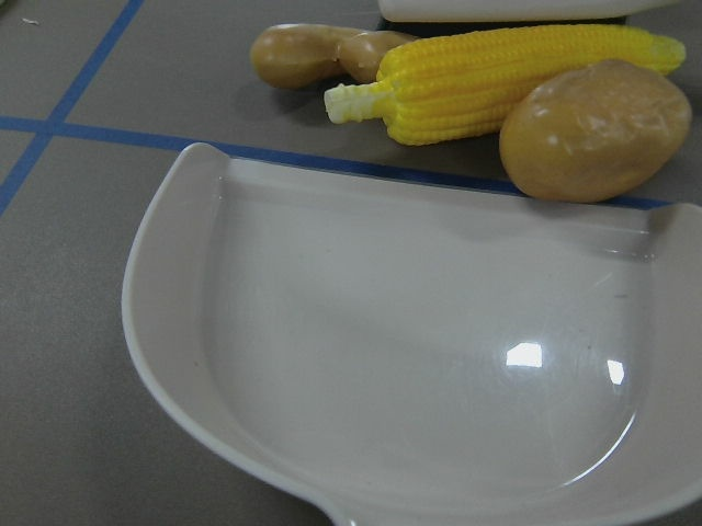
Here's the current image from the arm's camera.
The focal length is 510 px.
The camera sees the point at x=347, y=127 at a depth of 28.9 cm.
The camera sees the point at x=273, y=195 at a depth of 25.6 cm.
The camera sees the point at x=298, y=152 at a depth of 27.8 cm.
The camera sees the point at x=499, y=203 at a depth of 25.2 cm.
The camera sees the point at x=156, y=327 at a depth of 19.5 cm.
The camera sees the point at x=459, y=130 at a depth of 25.9 cm.
